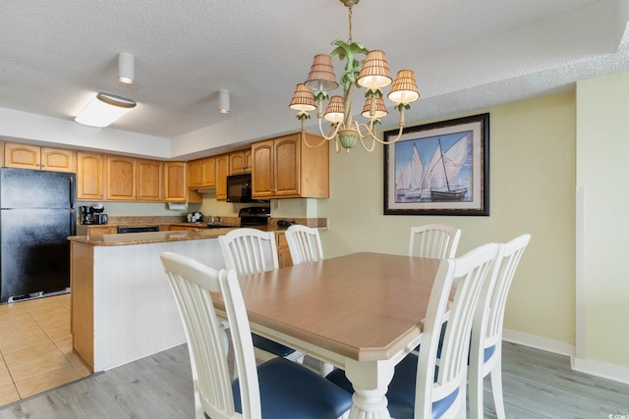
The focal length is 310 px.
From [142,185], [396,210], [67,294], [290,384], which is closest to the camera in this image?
[290,384]

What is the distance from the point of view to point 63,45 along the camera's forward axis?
7.10 ft

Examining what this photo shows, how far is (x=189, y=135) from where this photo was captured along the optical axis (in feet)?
15.3

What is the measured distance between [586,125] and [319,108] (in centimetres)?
184

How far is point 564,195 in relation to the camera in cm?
234

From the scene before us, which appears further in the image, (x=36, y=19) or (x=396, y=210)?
(x=396, y=210)

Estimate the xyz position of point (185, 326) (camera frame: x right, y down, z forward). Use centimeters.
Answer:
(-42, 38, 101)

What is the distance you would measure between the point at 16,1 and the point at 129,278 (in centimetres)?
178

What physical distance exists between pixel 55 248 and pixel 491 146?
5.18 metres

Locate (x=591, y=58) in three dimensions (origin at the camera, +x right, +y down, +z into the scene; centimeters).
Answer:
(162, -89, 181)

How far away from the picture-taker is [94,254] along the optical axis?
211 centimetres

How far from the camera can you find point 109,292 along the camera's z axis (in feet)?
7.20

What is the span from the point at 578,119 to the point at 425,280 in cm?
165

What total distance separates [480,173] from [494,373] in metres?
1.71

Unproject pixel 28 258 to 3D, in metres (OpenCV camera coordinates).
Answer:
(-3.53, 0.61, 3.81)

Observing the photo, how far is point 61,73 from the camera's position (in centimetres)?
259

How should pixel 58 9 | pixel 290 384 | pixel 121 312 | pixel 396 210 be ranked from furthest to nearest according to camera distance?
pixel 396 210 > pixel 121 312 > pixel 58 9 > pixel 290 384

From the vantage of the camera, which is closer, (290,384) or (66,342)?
(290,384)

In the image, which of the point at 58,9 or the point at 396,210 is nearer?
the point at 58,9

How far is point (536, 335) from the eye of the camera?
2.47 m

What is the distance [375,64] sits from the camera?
1428 millimetres

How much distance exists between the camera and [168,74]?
2.66m

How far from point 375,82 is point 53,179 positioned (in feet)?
14.6
